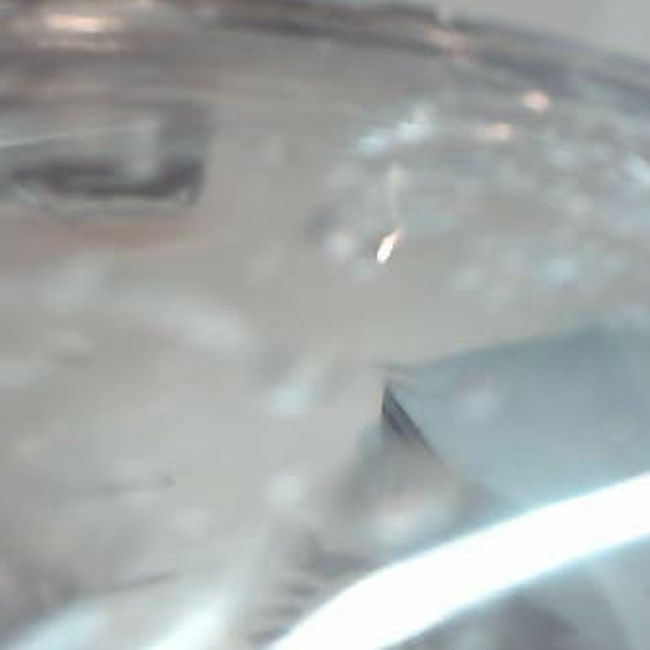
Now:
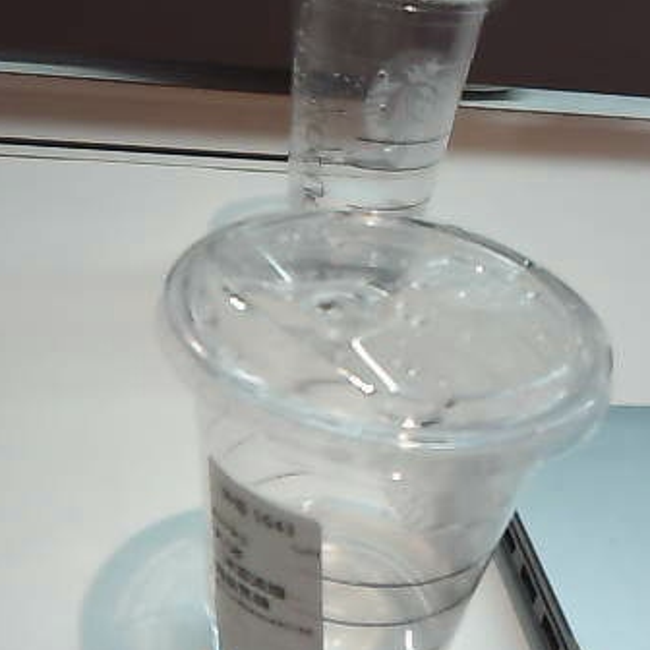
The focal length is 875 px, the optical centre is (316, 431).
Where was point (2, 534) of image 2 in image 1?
out of view
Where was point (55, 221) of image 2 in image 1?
out of view
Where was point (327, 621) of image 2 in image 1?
out of view
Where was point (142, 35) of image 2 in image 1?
out of view
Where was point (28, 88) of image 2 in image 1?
out of view
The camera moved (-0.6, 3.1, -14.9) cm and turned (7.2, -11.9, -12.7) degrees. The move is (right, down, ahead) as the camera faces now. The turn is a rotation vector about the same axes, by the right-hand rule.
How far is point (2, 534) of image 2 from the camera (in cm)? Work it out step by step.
Same point in image 1: out of view, so can't triangulate
Depth ≈ 28.8 cm
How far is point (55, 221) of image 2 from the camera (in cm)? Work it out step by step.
Same point in image 1: out of view, so can't triangulate
Depth ≈ 46.8 cm
